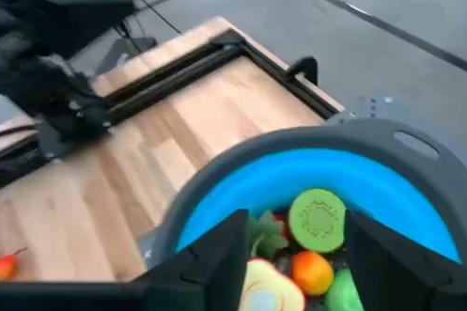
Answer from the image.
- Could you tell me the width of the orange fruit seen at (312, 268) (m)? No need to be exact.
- 0.03 metres.
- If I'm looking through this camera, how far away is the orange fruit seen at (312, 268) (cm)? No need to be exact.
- 23 centimetres.
